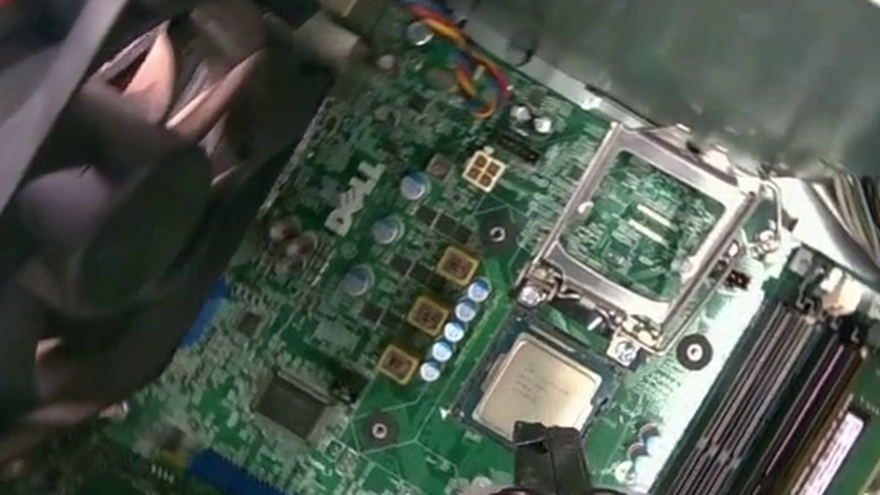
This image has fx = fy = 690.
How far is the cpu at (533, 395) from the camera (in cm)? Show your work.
Physical size: about 3.3 cm
Opposite edges: (494, 372), (582, 425)
Apparent size = sqrt((582 - 494)^2 + (425 - 372)^2) = 103 px
Distance = focal length * physical size / apparent size = 690 * 3.3 / 103 = 22.1 cm
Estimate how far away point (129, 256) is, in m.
0.125
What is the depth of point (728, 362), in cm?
22.5
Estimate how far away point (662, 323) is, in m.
0.218
